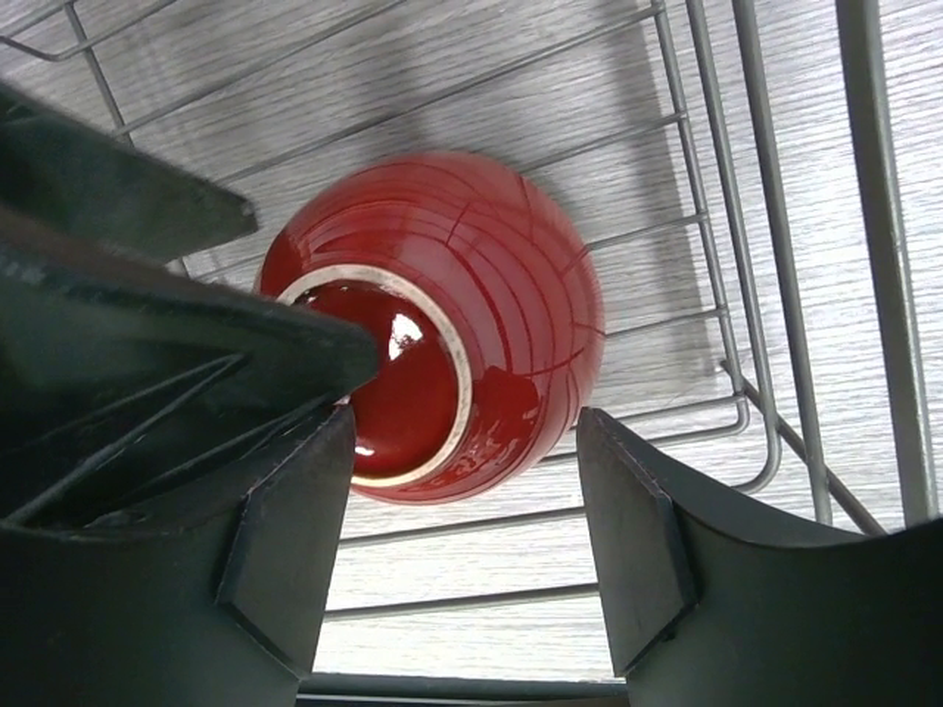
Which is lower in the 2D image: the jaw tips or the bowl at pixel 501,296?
the jaw tips
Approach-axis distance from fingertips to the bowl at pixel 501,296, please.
20 millimeters
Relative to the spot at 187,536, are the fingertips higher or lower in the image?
higher
